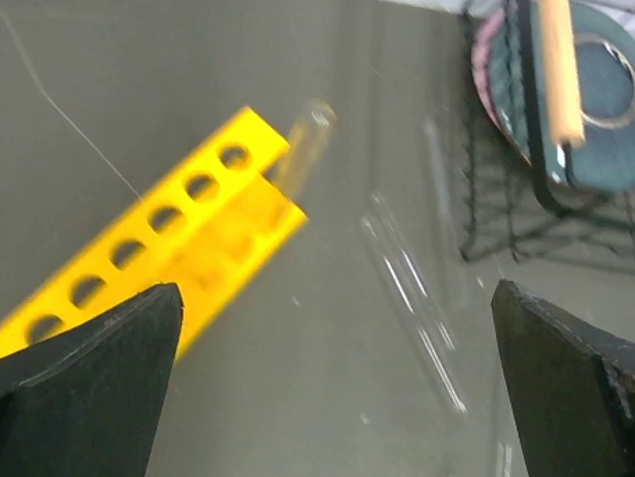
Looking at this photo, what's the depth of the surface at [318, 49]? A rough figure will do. 52cm
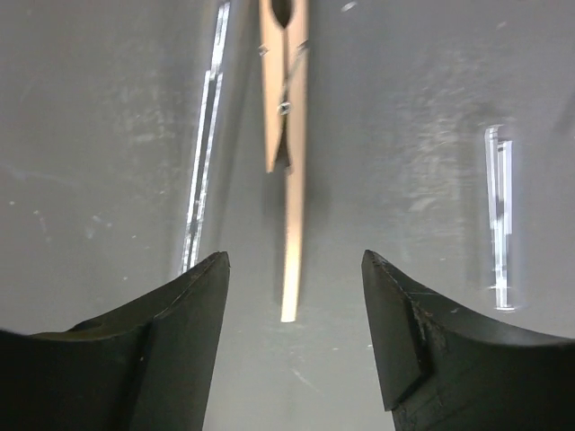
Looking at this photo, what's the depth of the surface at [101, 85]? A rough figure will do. 15cm
